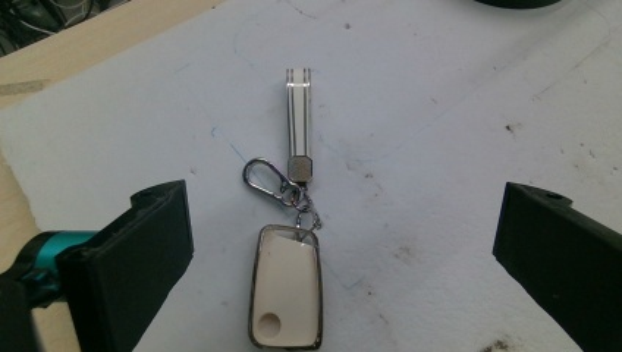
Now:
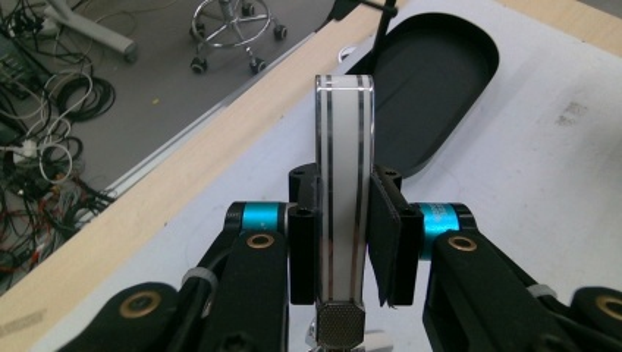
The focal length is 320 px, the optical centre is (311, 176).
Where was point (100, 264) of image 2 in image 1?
[124, 46]
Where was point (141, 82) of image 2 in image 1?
out of view
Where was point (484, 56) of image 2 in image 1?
out of view
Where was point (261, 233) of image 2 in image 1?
on the gripper
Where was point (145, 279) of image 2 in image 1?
[179, 56]
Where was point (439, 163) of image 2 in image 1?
[582, 0]
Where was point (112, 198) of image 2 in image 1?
hidden
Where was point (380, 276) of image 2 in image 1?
on the gripper
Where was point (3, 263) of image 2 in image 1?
hidden
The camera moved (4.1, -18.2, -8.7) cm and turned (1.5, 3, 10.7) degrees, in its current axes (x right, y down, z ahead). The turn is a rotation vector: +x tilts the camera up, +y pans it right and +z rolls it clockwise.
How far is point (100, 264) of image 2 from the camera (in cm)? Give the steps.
Same point in image 1: (124, 46)
Lens distortion: small
With the camera's turn undone = (124, 46) rotated by (-1.5, -3, -10.7) degrees = (82, 91)
Parallax in y = 91 - 264 = -173 px
Pixels from centre = 91 - 176 = -85 px
Depth = (focal length · move down - pixels from centre · move ahead) / parallax = (320 · (-18.2) - (-85) · (-8.7)) / (-173) = (-5824 - 739.5) / (-173) = -6563.5 / (-173) = 37.9 cm
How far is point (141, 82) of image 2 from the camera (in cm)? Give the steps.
Same point in image 1: out of view, so can't triangulate
Estimated depth ≈ 131.5 cm
